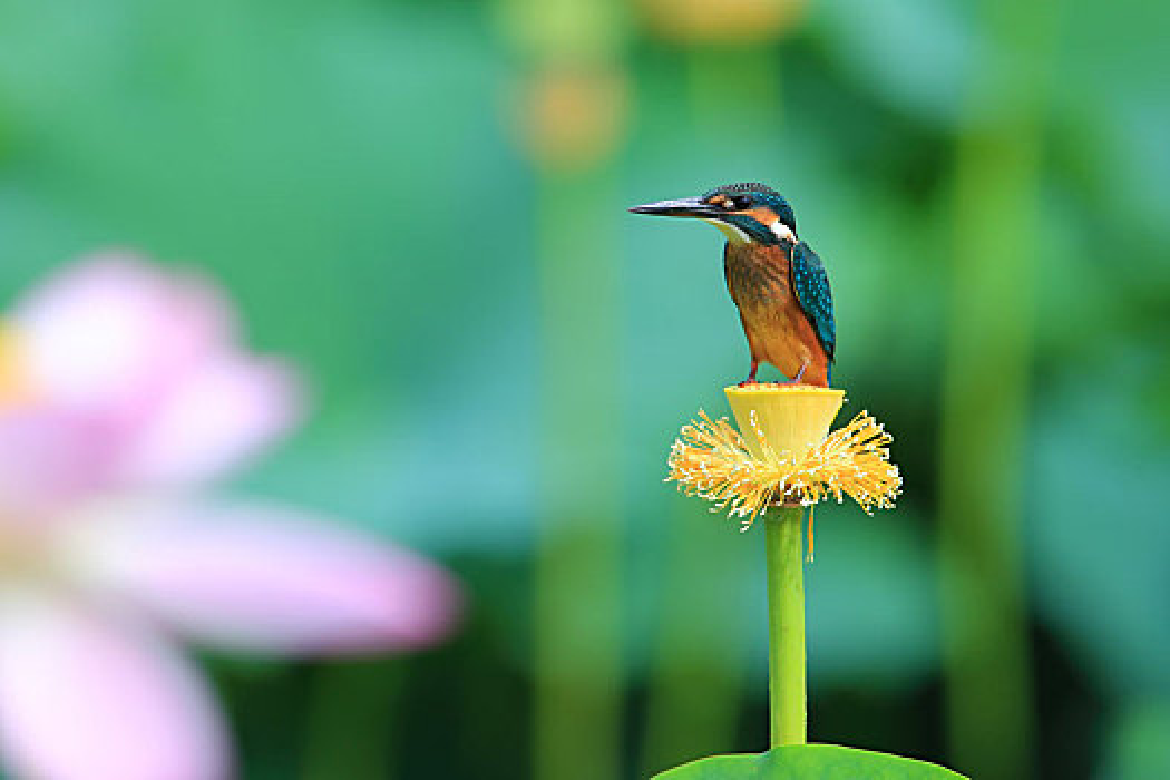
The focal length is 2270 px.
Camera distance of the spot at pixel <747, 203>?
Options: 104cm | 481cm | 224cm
104cm
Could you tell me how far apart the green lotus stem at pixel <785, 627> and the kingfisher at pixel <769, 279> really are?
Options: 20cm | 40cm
20cm
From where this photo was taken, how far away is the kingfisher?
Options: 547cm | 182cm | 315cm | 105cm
105cm
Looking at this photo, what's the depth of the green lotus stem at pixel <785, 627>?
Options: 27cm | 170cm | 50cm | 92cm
92cm
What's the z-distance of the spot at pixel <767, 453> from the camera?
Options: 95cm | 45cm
95cm
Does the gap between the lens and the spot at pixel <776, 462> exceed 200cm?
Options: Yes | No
No
